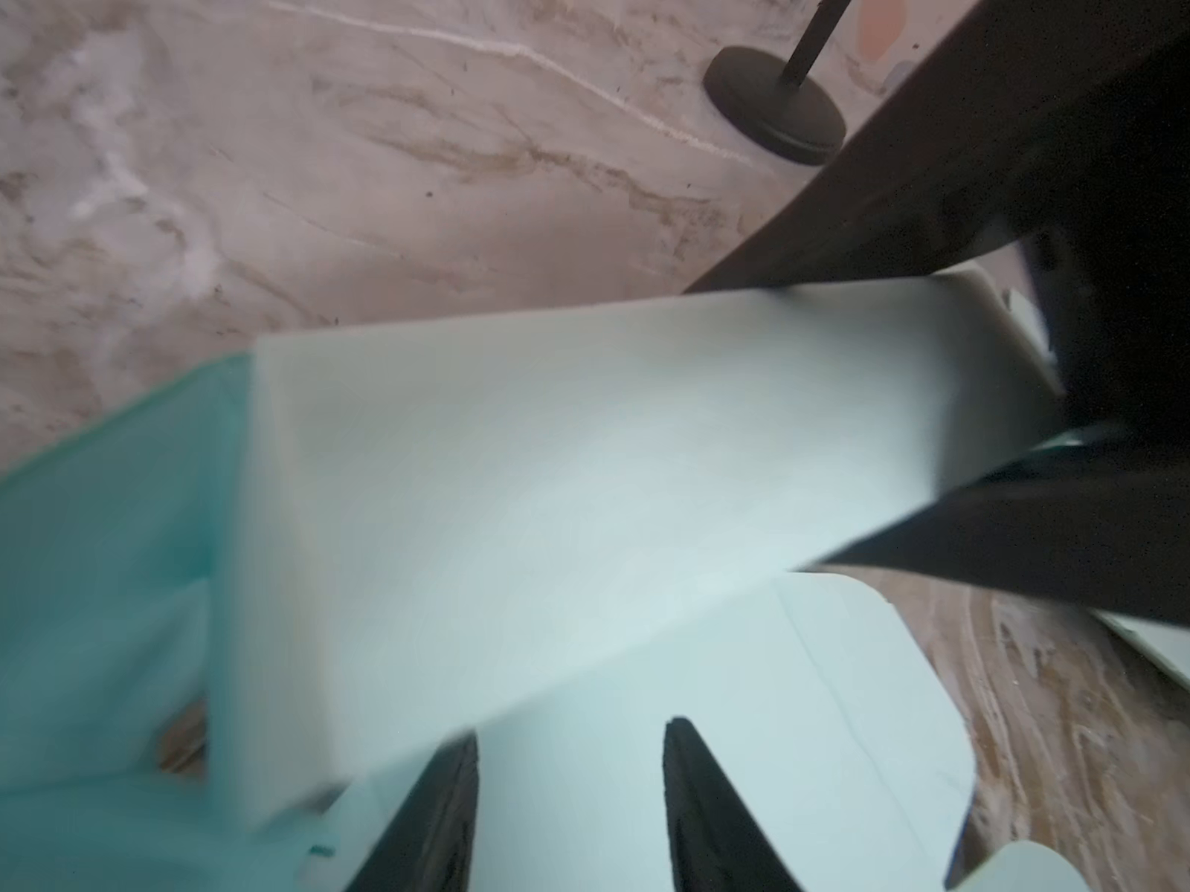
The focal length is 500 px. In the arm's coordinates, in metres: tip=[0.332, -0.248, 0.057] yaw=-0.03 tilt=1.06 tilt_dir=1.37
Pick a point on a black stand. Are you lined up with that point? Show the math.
Black stand: at (784, 113)
Where the gripper would land, going straight down: (513, 775)
Gap right in the image: about 0.170 m
Gap up in the image: about 0.378 m
Image right, in the arm's axes = (cos(yaw), sin(yaw)) = (cos(-0.03), sin(-0.03)) = (1.000, -0.030)
Image up, in the arm's axes = (-sin(yaw), cos(yaw)) = (0.030, 1.000)
Move = gap right * image right + gap up * image up = 0.170 * (1.000, -0.030) + 0.378 * (0.030, 1.000) = (0.181, 0.373) m
New position = tip + move = (0.332, -0.248) + (0.181, 0.373) = (0.513, 0.125) m
Length of the move = sqrt(0.181^2 + 0.373^2) = 0.415 m
Lined up (within 0.02 m)? 0.415 >= 0.02, so no
